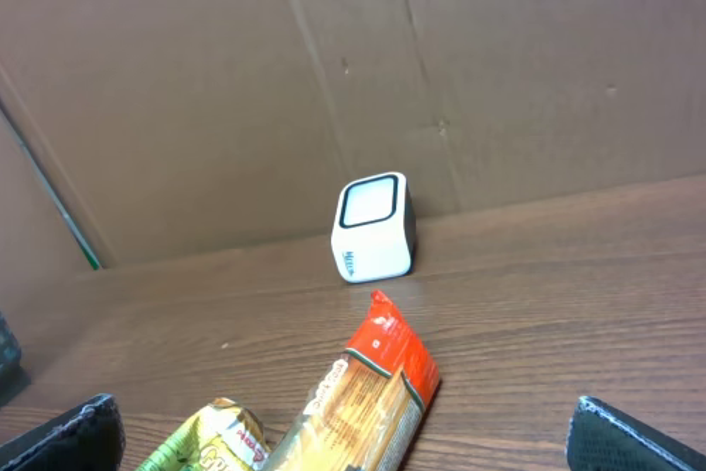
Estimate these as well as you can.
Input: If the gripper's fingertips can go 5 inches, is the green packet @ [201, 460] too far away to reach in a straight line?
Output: yep
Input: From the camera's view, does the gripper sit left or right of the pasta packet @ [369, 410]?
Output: left
